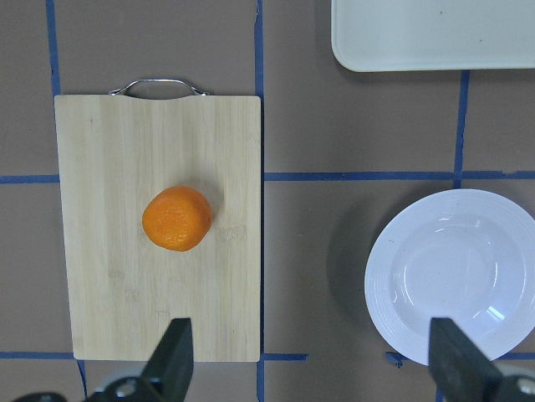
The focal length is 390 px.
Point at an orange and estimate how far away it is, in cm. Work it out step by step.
Location: (177, 219)
Opposite edges: (154, 242), (202, 194)
Span in pixels = √((202 − 154)² + (242 − 194)²) = 68 px
Real span ≈ 7.7 cm
Distance = focal length × real span / span in pixels = 390 × 7.7 / 68 = 44.2 cm
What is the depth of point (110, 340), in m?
0.500
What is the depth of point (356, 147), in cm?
47.0
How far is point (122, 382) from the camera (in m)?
0.104
